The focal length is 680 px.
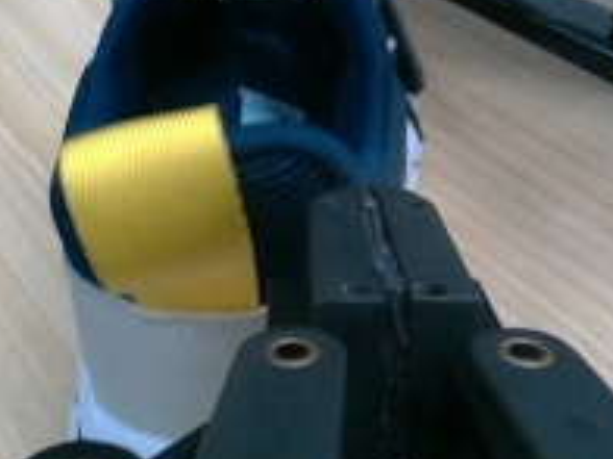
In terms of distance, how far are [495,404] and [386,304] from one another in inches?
0.66

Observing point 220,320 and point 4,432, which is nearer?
point 220,320

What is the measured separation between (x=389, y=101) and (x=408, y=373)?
0.066 m

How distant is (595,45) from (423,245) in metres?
0.220

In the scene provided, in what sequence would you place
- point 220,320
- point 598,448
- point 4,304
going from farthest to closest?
point 4,304
point 220,320
point 598,448

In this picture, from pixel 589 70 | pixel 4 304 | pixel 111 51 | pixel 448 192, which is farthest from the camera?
pixel 589 70

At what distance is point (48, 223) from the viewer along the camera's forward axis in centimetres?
23.0

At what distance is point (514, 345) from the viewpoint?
0.072m

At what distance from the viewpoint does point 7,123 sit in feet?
0.871

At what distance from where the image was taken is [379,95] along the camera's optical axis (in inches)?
4.98

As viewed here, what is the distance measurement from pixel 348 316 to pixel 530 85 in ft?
0.728

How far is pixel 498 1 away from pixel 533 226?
0.401 feet

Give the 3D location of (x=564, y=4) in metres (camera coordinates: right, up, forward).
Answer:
(0.110, 0.096, 0.286)

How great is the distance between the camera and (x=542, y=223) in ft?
0.729

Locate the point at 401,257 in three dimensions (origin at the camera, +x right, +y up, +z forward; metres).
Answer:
(0.012, -0.003, 0.083)

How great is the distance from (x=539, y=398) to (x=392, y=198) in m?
0.044

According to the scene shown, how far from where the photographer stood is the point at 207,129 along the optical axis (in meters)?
0.095

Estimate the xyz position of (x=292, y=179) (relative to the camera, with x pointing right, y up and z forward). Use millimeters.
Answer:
(-2, 8, 101)

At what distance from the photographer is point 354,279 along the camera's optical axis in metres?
0.080

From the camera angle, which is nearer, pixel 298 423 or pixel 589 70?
pixel 298 423

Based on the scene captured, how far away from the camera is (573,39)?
0.272 meters

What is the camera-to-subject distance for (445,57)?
284 millimetres
